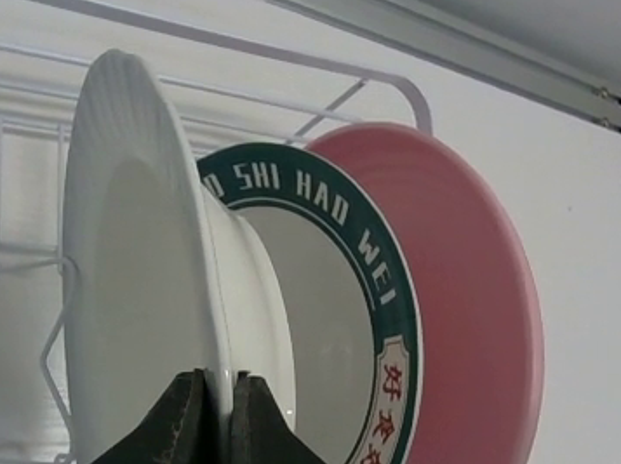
Operator: depth of the point at x=439, y=270
Use inches.
Robot: The point at x=439, y=270 lies at roughly 9.8 inches from the camera.
Operator: depth of the point at x=153, y=103
Use inches.
Robot: The point at x=153, y=103 lies at roughly 6.5 inches from the camera.
Operator: depth of the point at x=534, y=353
Use inches.
Robot: The point at x=534, y=353 lies at roughly 8.7 inches from the camera.
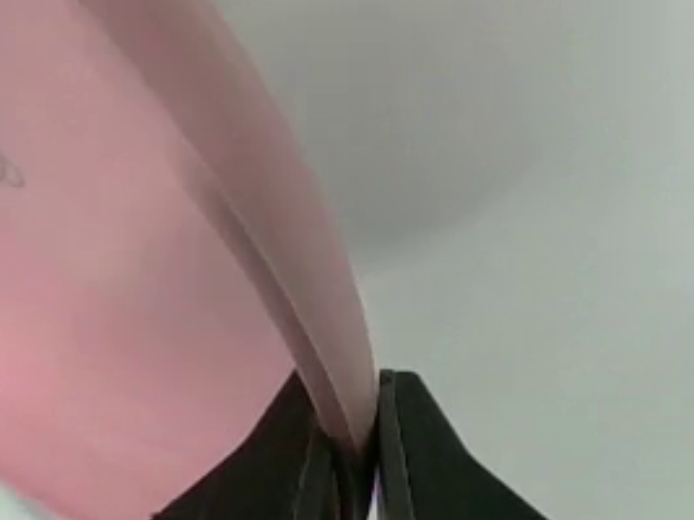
Operator: depth of the point at x=3, y=84
Use inches.
Robot: The point at x=3, y=84 lies at roughly 5.8 inches from the camera.
Operator: depth of the point at x=107, y=230
Use inches.
Robot: The point at x=107, y=230 lies at roughly 6.7 inches from the camera.
Operator: depth of the point at x=531, y=490
Use inches.
Robot: The point at x=531, y=490 lies at roughly 14.4 inches from the camera.
